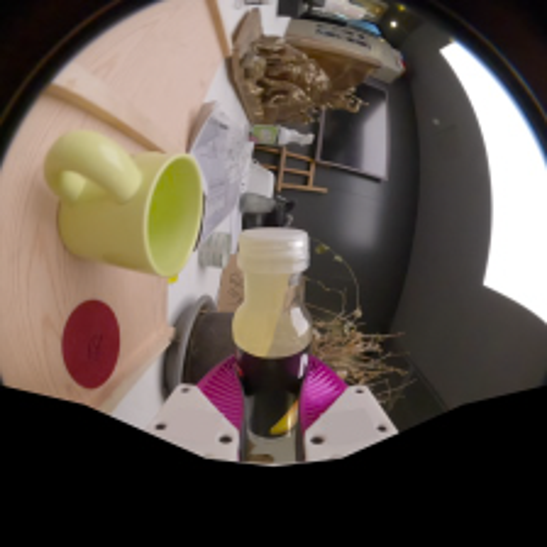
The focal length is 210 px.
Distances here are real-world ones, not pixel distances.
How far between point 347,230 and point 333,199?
16.15 inches

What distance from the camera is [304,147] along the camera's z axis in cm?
213.5

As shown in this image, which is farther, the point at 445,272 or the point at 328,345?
the point at 445,272

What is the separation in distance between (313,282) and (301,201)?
94.0cm

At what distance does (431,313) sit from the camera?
1903mm

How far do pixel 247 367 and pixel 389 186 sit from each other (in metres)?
2.818

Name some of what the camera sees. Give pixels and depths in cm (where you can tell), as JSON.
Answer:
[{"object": "white sheet", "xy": [225, 167], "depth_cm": 47.0}, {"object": "pale wooden table", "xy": [74, 294]}, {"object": "yellow-green mug", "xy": [137, 206], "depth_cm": 7.9}, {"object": "round dark-red coaster", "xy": [91, 340]}, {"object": "bottle", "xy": [264, 299], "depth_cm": 10.0}, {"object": "wooden chair", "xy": [284, 169], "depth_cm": 218.0}]

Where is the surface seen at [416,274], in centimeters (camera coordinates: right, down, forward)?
(180.9, 3.1, 229.3)

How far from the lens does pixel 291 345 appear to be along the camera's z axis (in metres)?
0.102

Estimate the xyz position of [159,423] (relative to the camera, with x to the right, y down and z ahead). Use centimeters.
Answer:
(-4.7, 6.2, 6.0)

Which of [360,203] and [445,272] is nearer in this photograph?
[445,272]

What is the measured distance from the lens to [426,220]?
7.031ft

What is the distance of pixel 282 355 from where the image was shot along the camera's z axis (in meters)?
0.102

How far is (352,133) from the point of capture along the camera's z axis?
1996mm

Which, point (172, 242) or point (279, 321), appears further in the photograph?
point (172, 242)

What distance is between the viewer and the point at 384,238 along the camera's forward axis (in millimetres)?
2406

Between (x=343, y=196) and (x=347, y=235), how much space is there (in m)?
0.465

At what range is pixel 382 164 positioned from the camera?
82.42 inches
